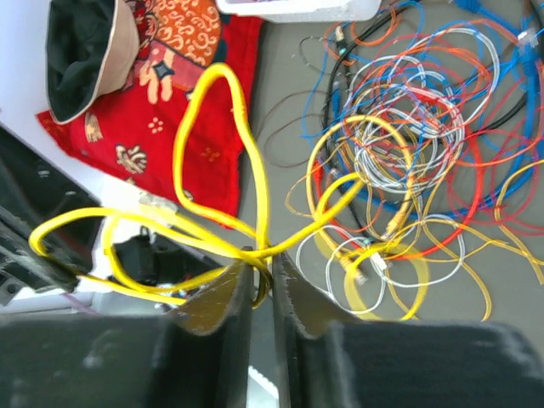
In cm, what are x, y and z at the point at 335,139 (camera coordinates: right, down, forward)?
(8.9, -9.4, 47.0)

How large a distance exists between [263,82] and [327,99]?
0.472ft

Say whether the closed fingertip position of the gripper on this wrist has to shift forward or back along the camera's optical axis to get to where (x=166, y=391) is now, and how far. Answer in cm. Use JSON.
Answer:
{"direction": "back", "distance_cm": 11.5}

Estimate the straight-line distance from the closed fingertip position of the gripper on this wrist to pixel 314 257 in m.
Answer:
0.342

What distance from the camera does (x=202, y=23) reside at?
517 mm

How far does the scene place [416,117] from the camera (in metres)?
0.405

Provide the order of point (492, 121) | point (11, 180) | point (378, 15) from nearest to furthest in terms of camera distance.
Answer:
1. point (11, 180)
2. point (492, 121)
3. point (378, 15)

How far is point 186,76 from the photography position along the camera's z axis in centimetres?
52.1

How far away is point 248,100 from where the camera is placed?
565 millimetres

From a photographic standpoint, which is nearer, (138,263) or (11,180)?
(11,180)

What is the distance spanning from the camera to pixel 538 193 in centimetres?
33.2

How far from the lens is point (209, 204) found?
22.63 inches

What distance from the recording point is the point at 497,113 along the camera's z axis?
1.179 feet

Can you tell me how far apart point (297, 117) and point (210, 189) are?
0.188m

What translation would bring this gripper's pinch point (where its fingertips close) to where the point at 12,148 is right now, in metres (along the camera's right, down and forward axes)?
(-0.145, -0.054, 0.039)

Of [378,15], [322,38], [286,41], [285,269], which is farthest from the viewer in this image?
[286,41]

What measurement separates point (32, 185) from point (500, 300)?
417 millimetres

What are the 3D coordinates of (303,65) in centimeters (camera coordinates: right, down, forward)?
(5.0, -22.6, 52.9)

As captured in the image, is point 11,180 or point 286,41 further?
point 286,41

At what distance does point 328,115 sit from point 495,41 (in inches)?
8.34

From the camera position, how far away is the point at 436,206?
384mm

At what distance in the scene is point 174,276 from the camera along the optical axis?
1.980 feet

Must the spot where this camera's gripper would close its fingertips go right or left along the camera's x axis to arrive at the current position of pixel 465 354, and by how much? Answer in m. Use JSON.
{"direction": "right", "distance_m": 0.022}

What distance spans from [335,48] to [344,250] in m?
0.298

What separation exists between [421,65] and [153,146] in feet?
1.354

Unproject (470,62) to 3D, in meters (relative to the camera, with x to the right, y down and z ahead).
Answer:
(0.230, -0.167, 0.381)

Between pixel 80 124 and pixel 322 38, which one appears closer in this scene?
pixel 322 38
